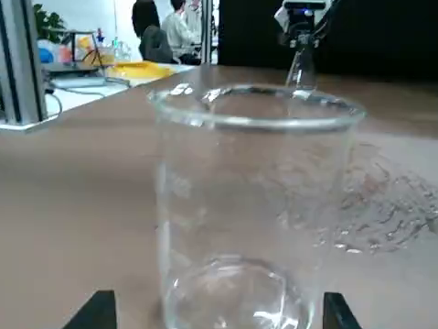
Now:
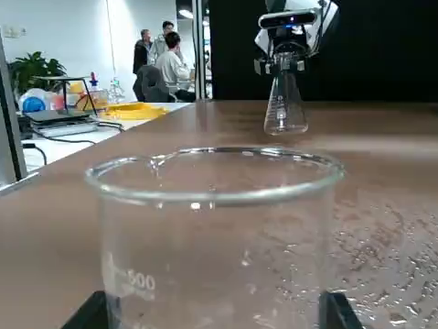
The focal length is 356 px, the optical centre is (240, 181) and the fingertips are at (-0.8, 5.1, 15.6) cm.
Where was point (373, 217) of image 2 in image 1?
[364, 172]
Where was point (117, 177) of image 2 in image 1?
[175, 101]
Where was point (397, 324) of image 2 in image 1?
[373, 247]
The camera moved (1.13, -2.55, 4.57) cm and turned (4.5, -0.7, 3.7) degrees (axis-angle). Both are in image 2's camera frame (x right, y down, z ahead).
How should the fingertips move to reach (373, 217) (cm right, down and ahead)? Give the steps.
Same point in image 1: (364, 172)
Lens distortion: small
Corrected for the turn = (364, 172) rotated by (-4.5, 0.7, -3.7) degrees = (369, 192)
Shift in y = 192 - 217 = -25 px
Pixels from centre = 192 - 181 = 11 px
Depth = (focal length × move down - pixels from centre × move ahead) / shift = (356 × (-2.55) - 11 × 4.57) / (-25) = (-907.8 - 50.27) / (-25) = -958.07 / (-25) = 38.3 cm
Right of the camera ≈ 14.4 cm
Down from the camera ≈ 4.0 cm
Offset = (right, down, depth) - fingertips = (14.4, 4.0, 38.3) - (-0.8, 5.1, 15.6) = (15.2, -1.1, 22.7) cm
If I closed now, would that point be between the fingertips? no
